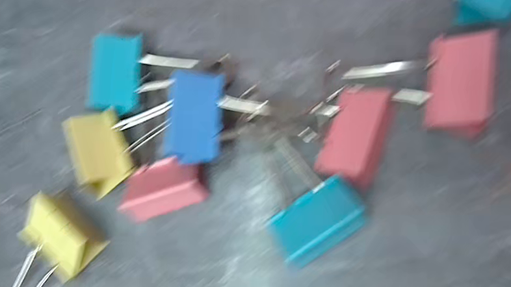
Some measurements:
the blue binder clip @ (193, 133) max extent (metres) ... 0.056
the blue binder clip @ (193, 133) breadth (metres) ... 0.033
the blue binder clip @ (193, 133) distance to camera (metres) ... 0.275
dist the pink binder clip @ (458, 106) to the blue binder clip @ (193, 133) (metres) ... 0.157
